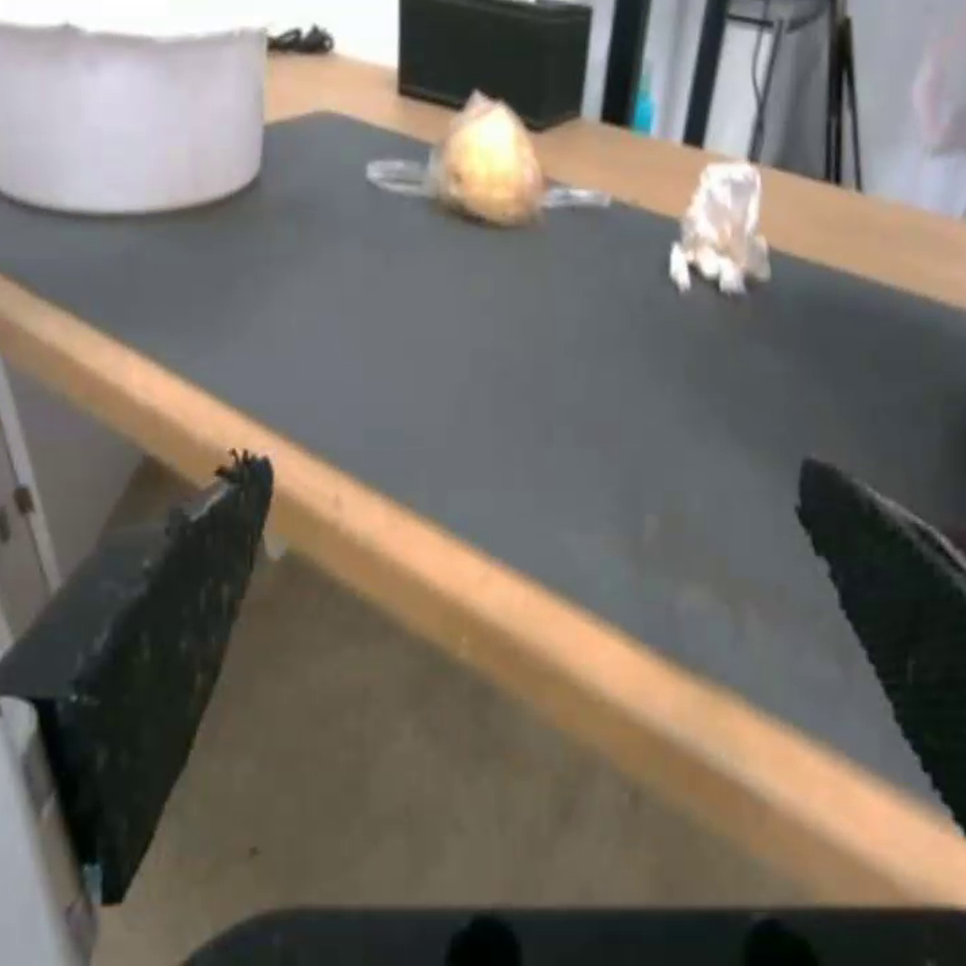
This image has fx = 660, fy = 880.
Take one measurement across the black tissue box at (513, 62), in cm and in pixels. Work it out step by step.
True size ≈ 22.1 cm
Edge pixels: (400, 54), (584, 67)
Size in the image = √((584 − 400)² + (67 − 54)²) = 184 px
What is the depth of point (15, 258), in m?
0.408
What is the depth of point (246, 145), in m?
0.493
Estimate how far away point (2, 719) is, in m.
0.069
